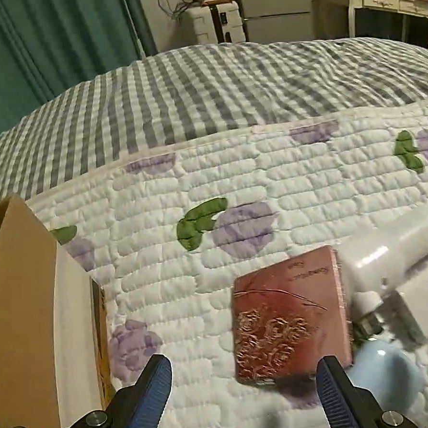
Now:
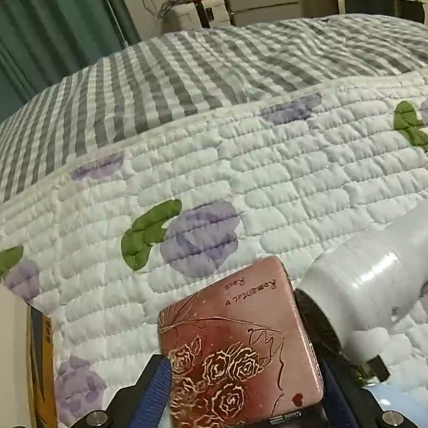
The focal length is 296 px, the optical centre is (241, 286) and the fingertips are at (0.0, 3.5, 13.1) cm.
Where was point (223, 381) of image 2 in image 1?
[279, 341]
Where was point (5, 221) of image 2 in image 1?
[55, 203]
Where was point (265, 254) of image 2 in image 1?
[296, 244]
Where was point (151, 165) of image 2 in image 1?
[199, 168]
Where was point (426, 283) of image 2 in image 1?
[409, 272]
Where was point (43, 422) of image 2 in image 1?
[103, 378]
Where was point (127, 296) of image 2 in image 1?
[182, 271]
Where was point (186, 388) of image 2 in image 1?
[251, 343]
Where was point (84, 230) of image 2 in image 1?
[142, 216]
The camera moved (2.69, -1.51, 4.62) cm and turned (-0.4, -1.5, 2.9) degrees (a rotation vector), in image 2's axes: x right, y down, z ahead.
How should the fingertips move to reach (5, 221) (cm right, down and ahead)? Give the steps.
In image 1: (55, 203)
Lens distortion: too large to triangulate
Depth by eye ~ 18.3 cm
Right of the camera ~ -19.6 cm
Down from the camera ~ -5.4 cm
Offset = (right, down, depth) - fingertips = (-19.6, -5.4, 18.3) - (0.0, 3.5, 13.1) = (-19.6, -8.9, 5.2) cm
Is that point where the fingertips would close? no
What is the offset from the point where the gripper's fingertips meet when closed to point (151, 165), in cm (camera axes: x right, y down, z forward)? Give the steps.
In image 1: (199, 168)
Lens distortion: too large to triangulate
Depth by eye ~ 17.5 cm
Right of the camera ~ -5.9 cm
Down from the camera ~ -7.9 cm
Offset = (right, down, depth) - fingertips = (-5.9, -7.9, 17.5) - (0.0, 3.5, 13.1) = (-5.9, -11.4, 4.4) cm
Is that point where the fingertips would close? no
